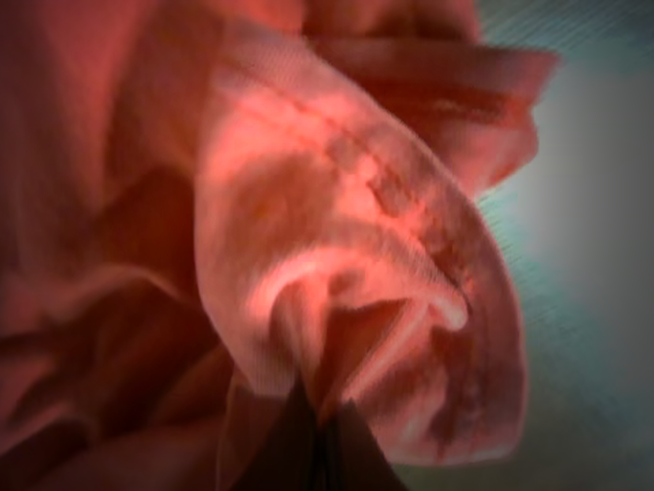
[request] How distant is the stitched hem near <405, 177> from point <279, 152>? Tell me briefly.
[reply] Roughly 0.032 metres.
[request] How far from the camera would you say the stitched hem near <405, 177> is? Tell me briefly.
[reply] Maybe 0.112 metres.
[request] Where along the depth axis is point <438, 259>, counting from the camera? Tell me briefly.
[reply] About 0.117 metres from the camera.
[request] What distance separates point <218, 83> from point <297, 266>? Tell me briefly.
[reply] It's about 0.049 metres.
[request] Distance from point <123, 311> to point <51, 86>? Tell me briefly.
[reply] roughly 0.071 metres
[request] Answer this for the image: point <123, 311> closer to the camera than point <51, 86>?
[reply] Nope.
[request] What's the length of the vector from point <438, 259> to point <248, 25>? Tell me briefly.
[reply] Around 0.076 metres.
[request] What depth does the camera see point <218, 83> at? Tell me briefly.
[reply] About 0.109 metres from the camera.
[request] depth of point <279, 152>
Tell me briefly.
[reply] Somewhere near 0.111 metres.
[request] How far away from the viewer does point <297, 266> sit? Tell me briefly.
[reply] That's 0.107 metres.
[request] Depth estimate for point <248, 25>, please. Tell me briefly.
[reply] Somewhere near 0.106 metres.
